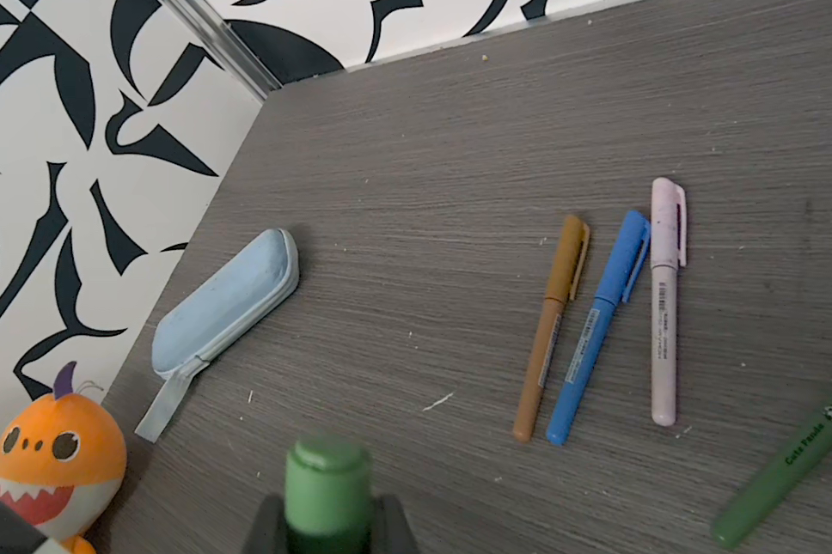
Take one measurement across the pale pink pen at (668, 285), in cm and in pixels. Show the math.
Real span ≈ 13.5 cm
Opposite edges: (668, 179), (668, 425)
Span in pixels = 425 − 179 = 246 px
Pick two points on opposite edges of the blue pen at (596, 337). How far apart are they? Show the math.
Real span ≈ 13.7 cm
Opposite edges: (556, 444), (643, 216)
Span in pixels = √((643 − 556)² + (444 − 216)²) = 244 px
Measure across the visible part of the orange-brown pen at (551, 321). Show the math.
Real span ≈ 13.6 cm
Opposite edges: (518, 440), (580, 219)
Span in pixels = √((580 − 518)² + (440 − 219)²) = 230 px
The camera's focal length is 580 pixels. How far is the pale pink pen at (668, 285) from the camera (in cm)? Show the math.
Depth = focal length × real span / span in pixels = 580 × 13.5 / 246 = 31.8 cm
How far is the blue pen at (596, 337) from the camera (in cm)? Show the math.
Depth = focal length × real span / span in pixels = 580 × 13.7 / 244 = 32.6 cm
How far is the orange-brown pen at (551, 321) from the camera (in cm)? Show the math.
Depth = focal length × real span / span in pixels = 580 × 13.6 / 230 = 34.3 cm
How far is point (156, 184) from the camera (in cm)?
77.4
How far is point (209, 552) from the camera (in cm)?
43.9
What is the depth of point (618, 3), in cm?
50.2
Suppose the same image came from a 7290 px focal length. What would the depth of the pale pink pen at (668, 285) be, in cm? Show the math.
Depth = focal length × real span / span in pixels = 7290 × 13.5 / 246 = 400.1 cm
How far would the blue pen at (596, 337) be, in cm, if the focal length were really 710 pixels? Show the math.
Depth = focal length × real span / span in pixels = 710 × 13.7 / 244 = 39.9 cm
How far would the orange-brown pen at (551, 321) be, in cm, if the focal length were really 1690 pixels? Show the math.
Depth = focal length × real span / span in pixels = 1690 × 13.6 / 230 = 99.9 cm
